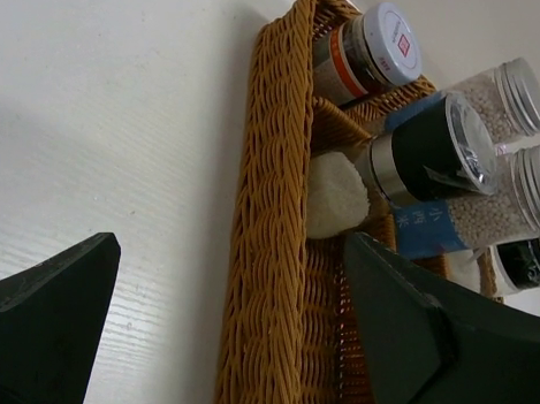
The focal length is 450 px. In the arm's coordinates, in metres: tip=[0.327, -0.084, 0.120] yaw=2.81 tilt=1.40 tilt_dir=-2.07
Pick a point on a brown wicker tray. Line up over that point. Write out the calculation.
Brown wicker tray: pixel (294, 396)
Where the gripper would land: (84, 296)
Gap right in the picture: about 0.082 m
Gap up in the picture: about -0.045 m
Picture right, in the arm's axes = (cos(yaw), sin(yaw)) = (cos(2.81), sin(2.81)) = (-0.946, 0.326)
Picture up, in the arm's axes = (-sin(yaw), cos(yaw)) = (-0.326, -0.946)
Move = gap right * picture right + gap up * picture up = 0.082 * (-0.946, 0.326) + (-0.045) * (-0.326, -0.946) = (-0.063, 0.069) m
Target = tip + move = (0.327, -0.084) + (-0.063, 0.069) = (0.264, -0.015) m
Length of the move = sqrt((-0.063)^2 + 0.069^2) = 0.093 m
Lined up already (within 0.02 m)? 0.093 >= 0.02, so no
